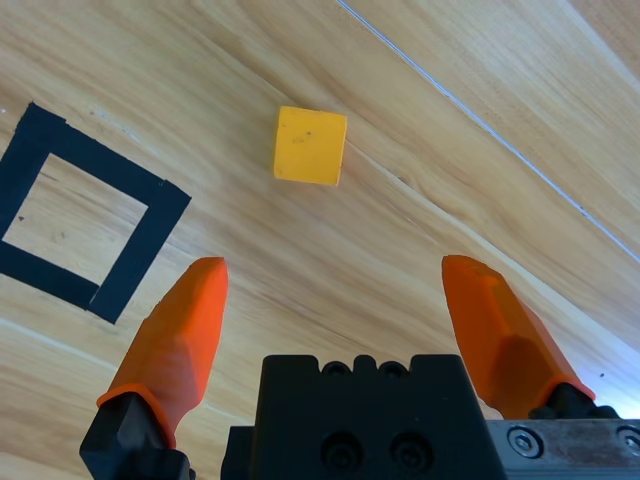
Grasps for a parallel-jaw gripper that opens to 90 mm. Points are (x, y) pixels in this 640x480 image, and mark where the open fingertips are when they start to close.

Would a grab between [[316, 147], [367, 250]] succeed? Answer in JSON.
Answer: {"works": false, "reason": "finger_hits_object"}

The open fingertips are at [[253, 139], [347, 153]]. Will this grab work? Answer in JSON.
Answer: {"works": true}

